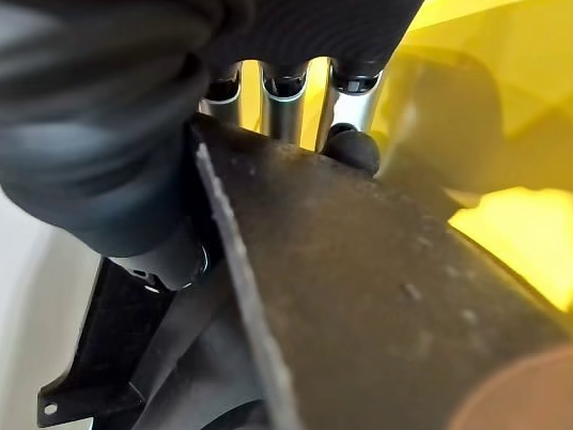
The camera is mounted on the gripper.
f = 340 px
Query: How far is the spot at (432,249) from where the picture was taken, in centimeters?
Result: 7.1 cm
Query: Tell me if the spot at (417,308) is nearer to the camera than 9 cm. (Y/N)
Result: Y
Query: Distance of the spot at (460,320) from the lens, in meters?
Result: 0.058 m
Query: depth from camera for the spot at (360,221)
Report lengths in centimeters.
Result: 6.8 cm
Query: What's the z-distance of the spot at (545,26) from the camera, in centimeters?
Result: 15.0 cm
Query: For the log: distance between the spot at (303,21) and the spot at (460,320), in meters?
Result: 0.064 m
